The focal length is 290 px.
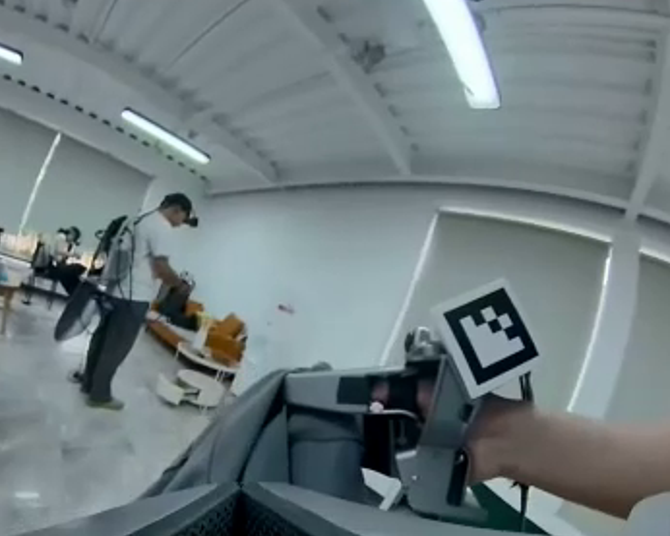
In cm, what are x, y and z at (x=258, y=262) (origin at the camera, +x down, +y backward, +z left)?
(-10.0, -394.4, 101.4)

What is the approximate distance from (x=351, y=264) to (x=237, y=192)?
2618mm

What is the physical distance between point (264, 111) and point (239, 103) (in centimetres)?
28.1

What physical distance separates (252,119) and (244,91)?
438 mm

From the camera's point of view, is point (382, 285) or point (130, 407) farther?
point (382, 285)

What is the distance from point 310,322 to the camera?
3.21 m

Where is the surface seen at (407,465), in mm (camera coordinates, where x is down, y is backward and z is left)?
(135, -187, -60)

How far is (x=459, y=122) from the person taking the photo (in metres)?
2.43

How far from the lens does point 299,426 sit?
0.667 ft

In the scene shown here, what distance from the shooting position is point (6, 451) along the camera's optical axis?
538 millimetres

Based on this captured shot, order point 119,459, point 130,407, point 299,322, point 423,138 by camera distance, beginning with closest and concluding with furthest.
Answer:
point 119,459 → point 130,407 → point 423,138 → point 299,322

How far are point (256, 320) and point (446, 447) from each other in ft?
11.78

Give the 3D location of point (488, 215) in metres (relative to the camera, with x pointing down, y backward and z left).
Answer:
(-0.514, -2.839, -1.436)

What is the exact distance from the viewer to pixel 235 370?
7.294 ft

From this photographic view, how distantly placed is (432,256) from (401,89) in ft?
4.82

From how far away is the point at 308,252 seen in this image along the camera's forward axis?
361.0cm

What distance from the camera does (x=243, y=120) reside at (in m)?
3.27

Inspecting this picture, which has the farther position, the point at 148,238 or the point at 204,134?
the point at 204,134

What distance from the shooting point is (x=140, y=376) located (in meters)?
2.10

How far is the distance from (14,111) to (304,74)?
13.072 ft

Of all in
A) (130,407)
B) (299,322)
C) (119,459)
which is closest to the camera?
(119,459)

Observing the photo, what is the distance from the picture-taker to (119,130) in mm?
3576

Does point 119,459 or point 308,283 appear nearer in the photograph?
point 119,459
